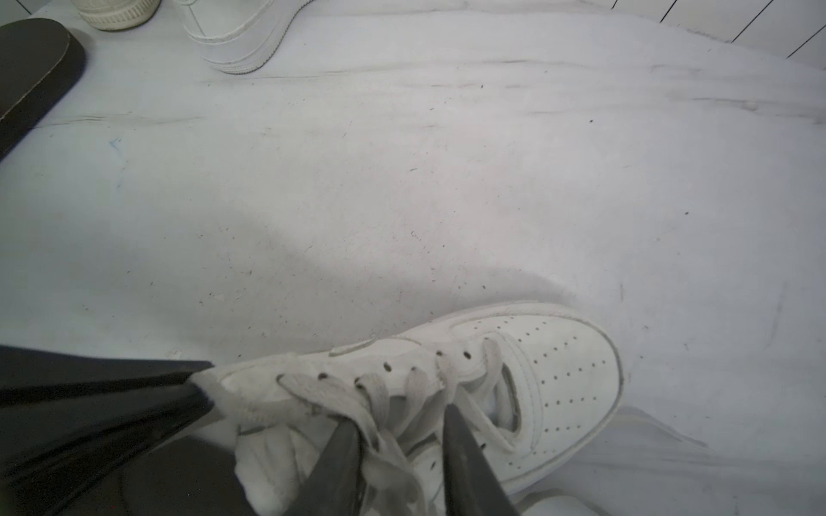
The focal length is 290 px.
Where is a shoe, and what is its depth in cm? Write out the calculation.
Position in the image: (523, 364)
Edge pixels: (236, 461), (621, 373)
Span in the image = √((621 - 236)² + (461 - 373)²) = 395 px
Physical span ≈ 19.9 cm
Distance = focal length × physical span / span in the image = 290 × 19.9 / 395 = 14.6 cm
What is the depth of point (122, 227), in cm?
24.9
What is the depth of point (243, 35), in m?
0.288
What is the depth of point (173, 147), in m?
0.281
